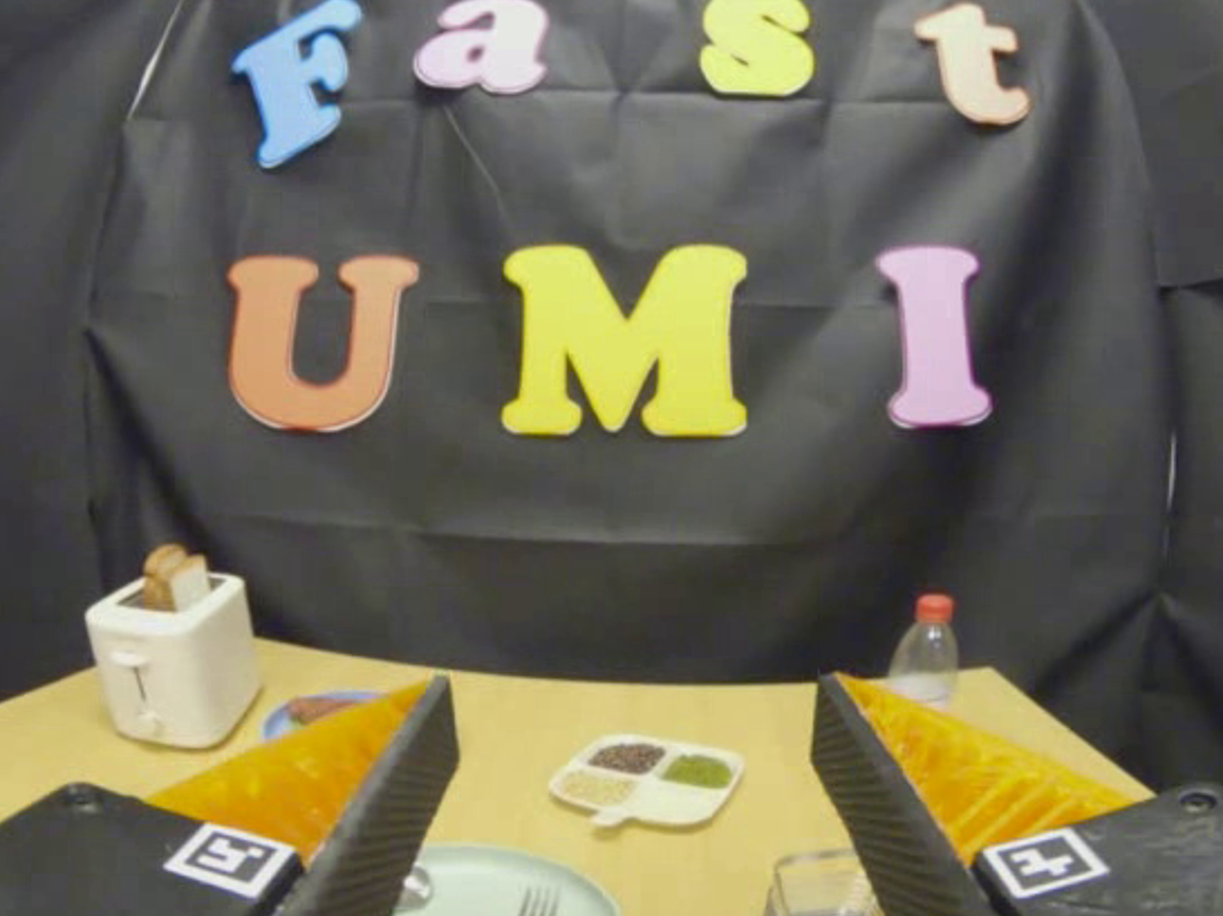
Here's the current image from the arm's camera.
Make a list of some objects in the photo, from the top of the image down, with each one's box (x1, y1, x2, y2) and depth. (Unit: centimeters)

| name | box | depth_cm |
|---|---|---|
| orange letter | [916, 2, 1030, 128] | 112.2 |
| yellow letter | [502, 244, 746, 437] | 108.0 |
| pink letter | [876, 246, 995, 428] | 104.7 |
| orange letter | [228, 255, 419, 432] | 103.1 |
| bottle with red cap | [887, 593, 959, 708] | 52.9 |
| white divided dish | [549, 732, 744, 829] | 52.2 |

